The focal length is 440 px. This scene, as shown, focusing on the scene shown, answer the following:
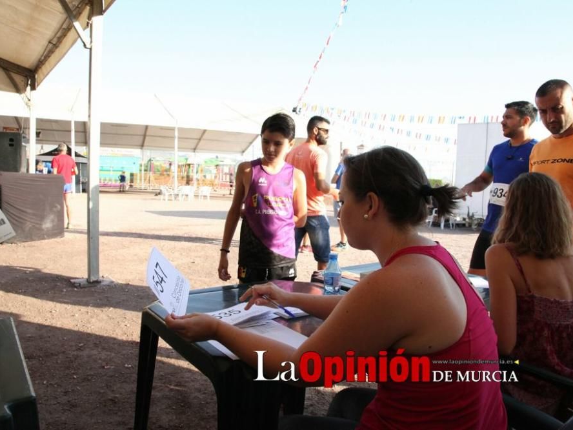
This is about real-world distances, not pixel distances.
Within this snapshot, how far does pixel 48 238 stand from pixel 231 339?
8150 millimetres

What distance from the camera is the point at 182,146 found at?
2740cm

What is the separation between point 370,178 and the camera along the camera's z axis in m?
1.18

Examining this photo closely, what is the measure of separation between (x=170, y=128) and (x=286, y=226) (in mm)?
20102

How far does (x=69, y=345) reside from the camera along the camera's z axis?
3.34 m

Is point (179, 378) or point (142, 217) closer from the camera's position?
point (179, 378)

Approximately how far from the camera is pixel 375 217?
1207 mm

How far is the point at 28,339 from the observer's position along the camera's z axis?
3.44 m

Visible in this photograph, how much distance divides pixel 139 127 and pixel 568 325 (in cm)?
2294

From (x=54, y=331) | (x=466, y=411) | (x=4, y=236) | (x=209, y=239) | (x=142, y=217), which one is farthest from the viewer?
(x=142, y=217)

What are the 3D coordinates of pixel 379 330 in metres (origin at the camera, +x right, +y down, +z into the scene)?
(0.21, 0.27, 1.01)

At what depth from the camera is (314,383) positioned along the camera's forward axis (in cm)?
115

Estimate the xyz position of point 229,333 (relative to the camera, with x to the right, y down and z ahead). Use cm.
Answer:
(-17, 35, 130)

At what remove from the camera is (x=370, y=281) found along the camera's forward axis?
103 cm

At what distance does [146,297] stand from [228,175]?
27.1m

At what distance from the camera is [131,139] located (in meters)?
25.6

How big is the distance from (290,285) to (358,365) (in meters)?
1.10

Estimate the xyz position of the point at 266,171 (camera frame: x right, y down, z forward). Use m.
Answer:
(-0.12, -0.27, 2.74)

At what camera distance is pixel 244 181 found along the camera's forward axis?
2.76m

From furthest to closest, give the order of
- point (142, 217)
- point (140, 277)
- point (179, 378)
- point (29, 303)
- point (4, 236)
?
point (142, 217) → point (140, 277) → point (29, 303) → point (179, 378) → point (4, 236)

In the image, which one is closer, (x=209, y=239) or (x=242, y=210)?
(x=242, y=210)

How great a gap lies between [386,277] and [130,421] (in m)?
1.98

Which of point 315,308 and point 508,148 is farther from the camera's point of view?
point 508,148
